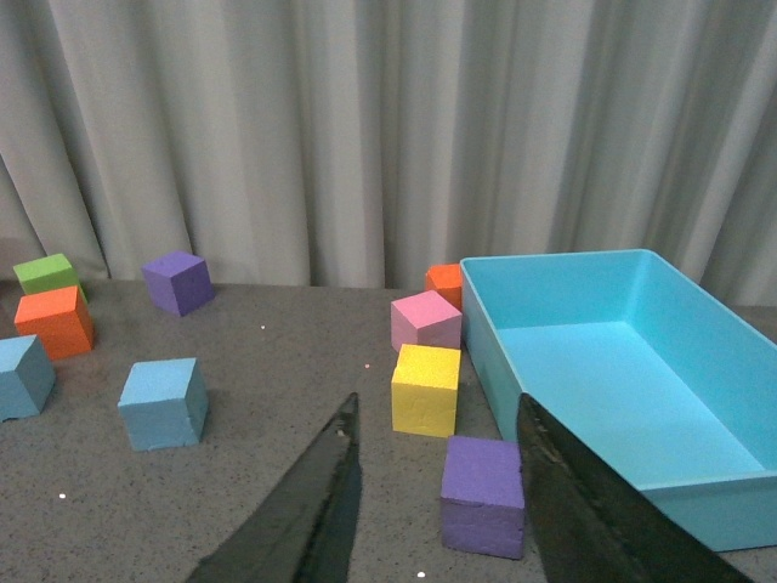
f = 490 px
approach-axis distance from the fingertips to the purple cube at (481,504): 13.9 centimeters
the purple cube at (481,504) horizontal side vs hand: right
the purple cube at (481,504) up/down offset (gripper frame): 21.9 centimeters down
